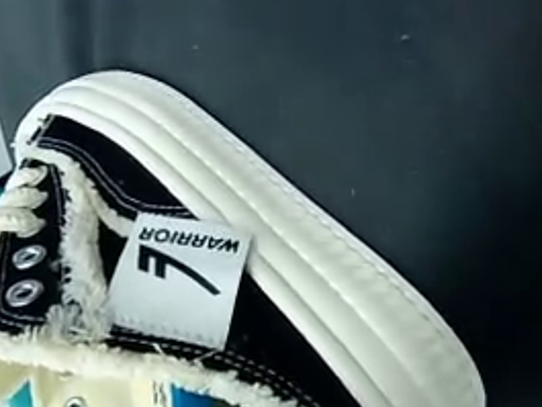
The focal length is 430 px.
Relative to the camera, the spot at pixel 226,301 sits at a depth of 10.4 centimeters.
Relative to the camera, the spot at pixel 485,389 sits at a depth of 10.4 centimeters.
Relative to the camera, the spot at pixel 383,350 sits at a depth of 9.7 centimeters.
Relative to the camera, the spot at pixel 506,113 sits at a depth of 8.2 centimeters.
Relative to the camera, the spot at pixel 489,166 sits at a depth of 8.9 centimeters.
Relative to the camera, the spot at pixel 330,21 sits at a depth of 10.7 centimeters.
